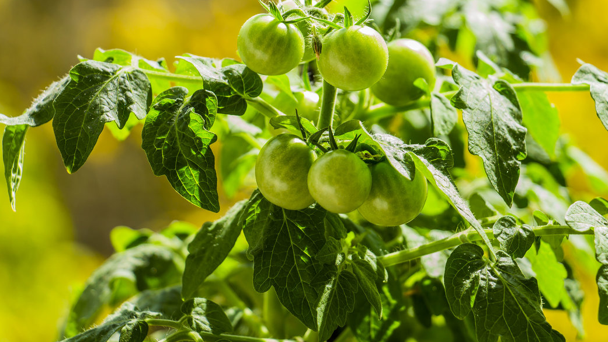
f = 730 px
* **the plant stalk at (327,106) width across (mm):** 5
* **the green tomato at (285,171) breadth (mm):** 25
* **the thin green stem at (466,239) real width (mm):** 4
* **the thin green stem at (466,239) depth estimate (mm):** 269
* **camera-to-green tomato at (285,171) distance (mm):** 246
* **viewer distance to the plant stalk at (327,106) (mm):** 270
